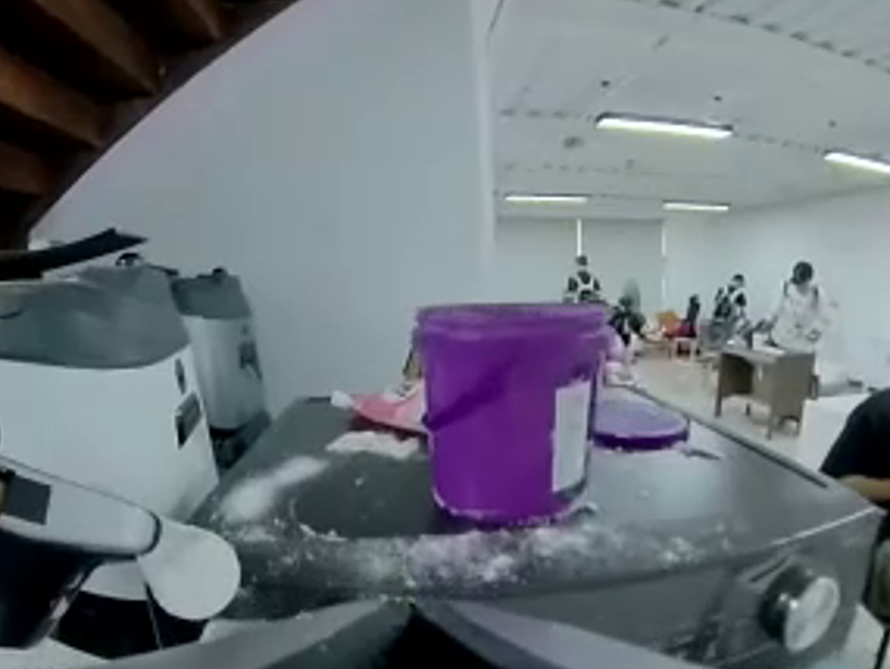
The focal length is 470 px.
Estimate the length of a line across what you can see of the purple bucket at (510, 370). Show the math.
Physical size ≈ 12.4 cm
Edge pixels: (426, 414), (588, 414)
Size in the image = 588 − 426 = 162 px
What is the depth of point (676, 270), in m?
5.331
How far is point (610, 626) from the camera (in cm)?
27.7
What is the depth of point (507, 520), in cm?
35.6
